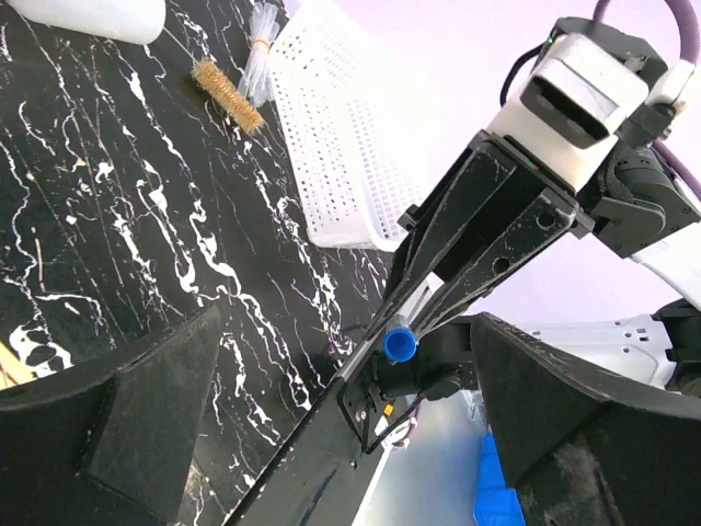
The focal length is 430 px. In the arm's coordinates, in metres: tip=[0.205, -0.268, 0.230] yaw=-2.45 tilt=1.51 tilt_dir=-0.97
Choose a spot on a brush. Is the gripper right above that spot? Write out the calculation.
Brush: at (208, 76)
Going straight down, the gripper lands at: (46, 414)
Error right in the image ≈ 0.016 m
Error up in the image ≈ 0.348 m
Image right, in the arm's axes = (cos(yaw), sin(yaw)) = (cos(-2.45), sin(-2.45)) = (-0.770, -0.638)
Image up, in the arm's axes = (-sin(yaw), cos(yaw)) = (0.638, -0.770)
Move = error right * image right + error up * image up = 0.016 * (-0.770, -0.638) + 0.348 * (0.638, -0.770) = (0.210, -0.278) m
Goal = tip + move = (0.205, -0.268) + (0.210, -0.278) = (0.415, -0.546) m
Length of the move = sqrt(0.210^2 + (-0.278)^2) = 0.348 m
Lined up (within 0.02 m)? 0.348 >= 0.02, so no
